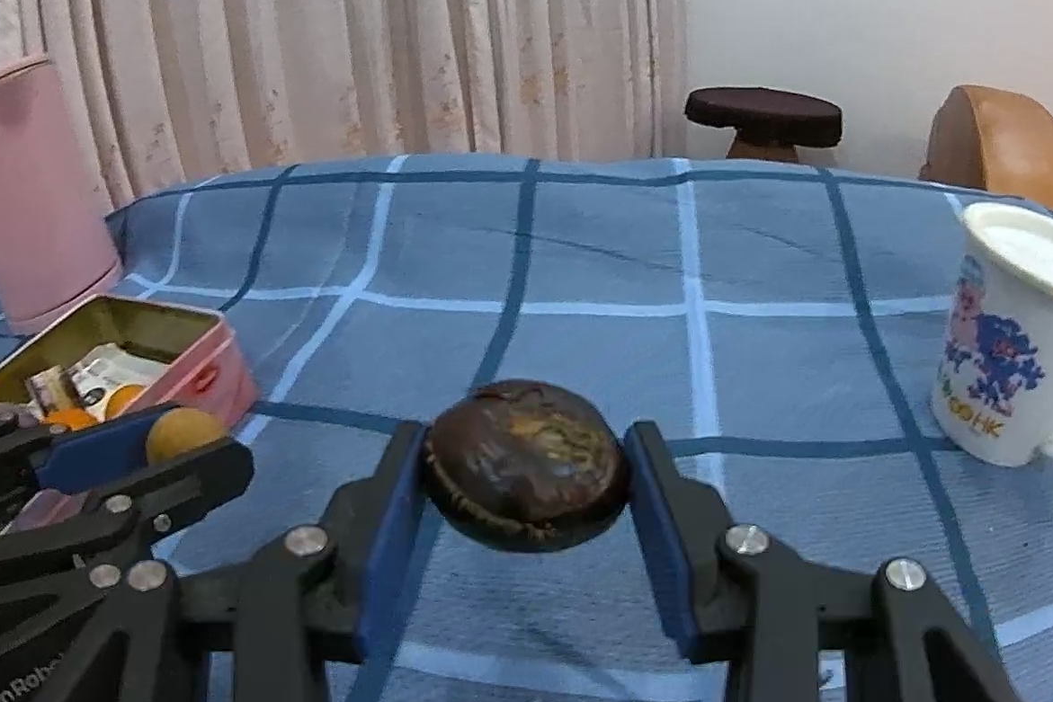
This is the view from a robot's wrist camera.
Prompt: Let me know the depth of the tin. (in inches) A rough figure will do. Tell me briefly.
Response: Roughly 9 inches.

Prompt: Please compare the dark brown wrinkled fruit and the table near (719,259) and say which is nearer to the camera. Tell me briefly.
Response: The dark brown wrinkled fruit, I think.

